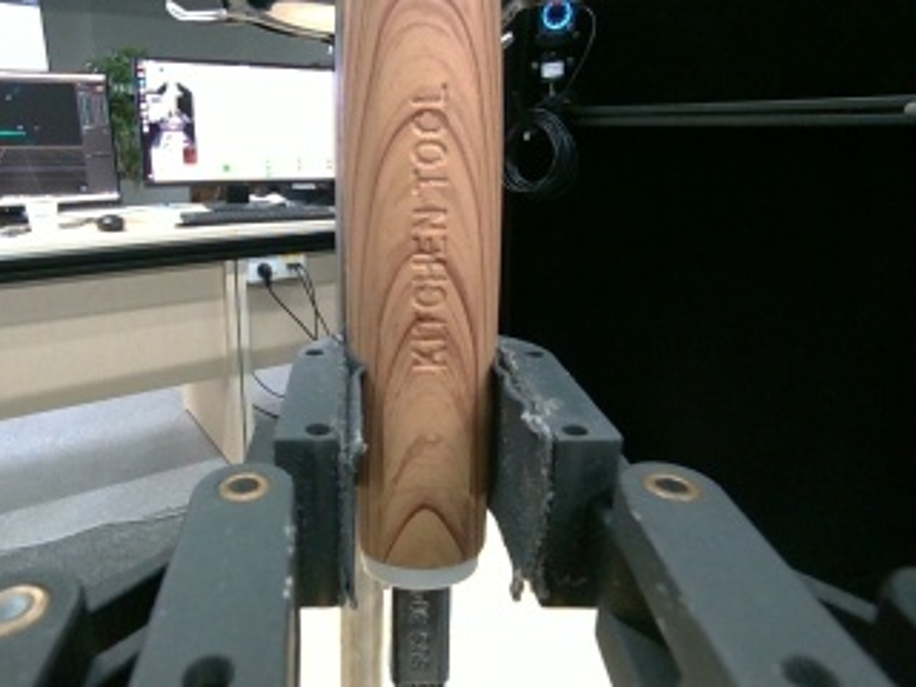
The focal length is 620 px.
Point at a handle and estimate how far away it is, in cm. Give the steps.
Position in the image: (422, 273)
Opposite edges: (344, 289), (496, 289)
Apparent size = 496 - 344 = 152 px
True size: about 2.5 cm
Distance = focal length * true size / apparent size = 620 * 2.5 / 152 = 10.2 cm
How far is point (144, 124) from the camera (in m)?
1.818
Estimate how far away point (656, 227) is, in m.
1.169
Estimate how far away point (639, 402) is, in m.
1.266
